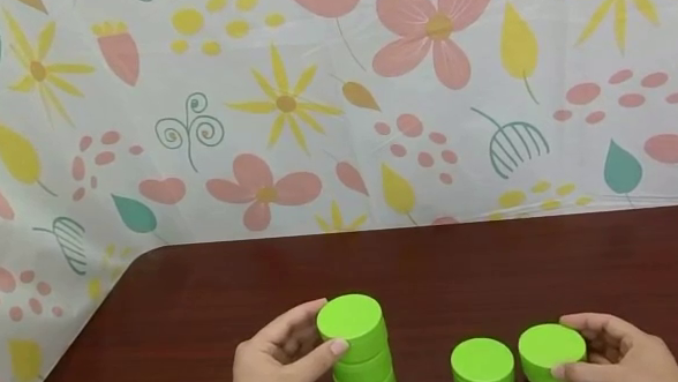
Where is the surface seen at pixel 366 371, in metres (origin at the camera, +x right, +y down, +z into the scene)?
(0.023, 0.167, 0.452)

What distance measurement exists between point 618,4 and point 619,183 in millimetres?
243

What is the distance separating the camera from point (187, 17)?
58.2cm

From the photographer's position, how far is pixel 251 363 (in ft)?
1.38

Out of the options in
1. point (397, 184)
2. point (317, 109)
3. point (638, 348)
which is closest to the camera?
point (638, 348)

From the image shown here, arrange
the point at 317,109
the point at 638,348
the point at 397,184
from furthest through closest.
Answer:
the point at 397,184
the point at 317,109
the point at 638,348

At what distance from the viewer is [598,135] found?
609mm

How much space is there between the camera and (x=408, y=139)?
64.8cm

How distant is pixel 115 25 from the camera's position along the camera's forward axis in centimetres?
61.5

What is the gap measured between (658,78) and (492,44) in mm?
173

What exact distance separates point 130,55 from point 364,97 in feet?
0.89

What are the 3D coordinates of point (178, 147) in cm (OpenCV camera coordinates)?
(-20.3, -6.1, 70.5)

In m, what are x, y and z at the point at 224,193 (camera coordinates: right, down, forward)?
(-0.153, 0.004, 0.738)

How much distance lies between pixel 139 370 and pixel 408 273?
1.075 ft

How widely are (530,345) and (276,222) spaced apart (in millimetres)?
408

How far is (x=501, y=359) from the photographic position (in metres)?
0.46

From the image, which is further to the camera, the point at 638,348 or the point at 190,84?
the point at 190,84

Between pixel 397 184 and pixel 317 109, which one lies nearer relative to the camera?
pixel 317 109

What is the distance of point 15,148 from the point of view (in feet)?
1.87

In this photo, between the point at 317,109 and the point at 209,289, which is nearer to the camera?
the point at 317,109

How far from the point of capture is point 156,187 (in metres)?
0.76

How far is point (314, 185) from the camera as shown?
0.71 m

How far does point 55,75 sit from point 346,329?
484 millimetres
